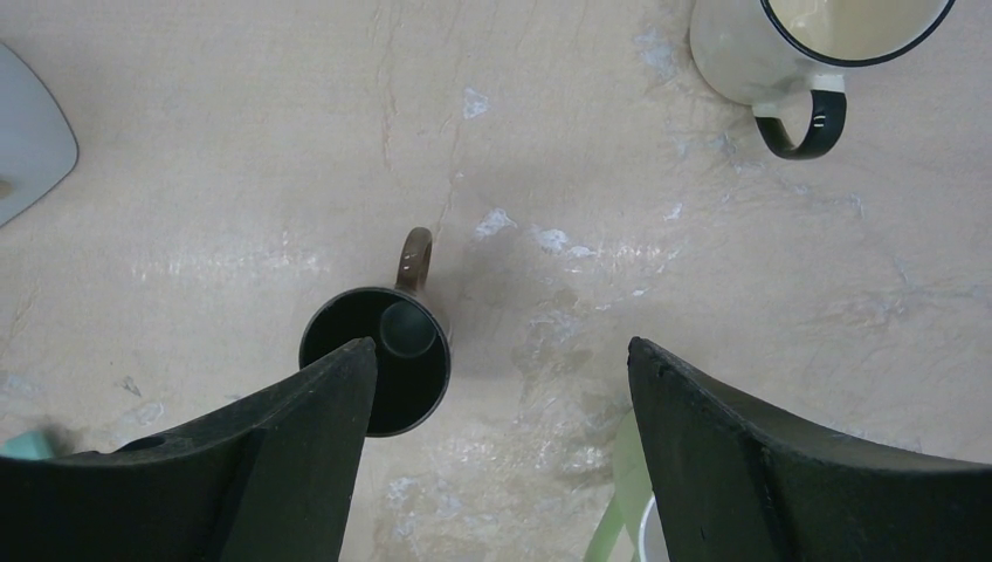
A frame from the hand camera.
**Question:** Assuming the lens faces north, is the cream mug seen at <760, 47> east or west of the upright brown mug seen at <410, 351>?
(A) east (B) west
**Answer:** (A)

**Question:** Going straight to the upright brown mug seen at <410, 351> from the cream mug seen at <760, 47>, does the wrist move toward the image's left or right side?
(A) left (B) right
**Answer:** (A)

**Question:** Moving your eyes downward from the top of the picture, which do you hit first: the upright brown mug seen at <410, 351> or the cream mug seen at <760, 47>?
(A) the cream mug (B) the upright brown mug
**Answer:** (A)

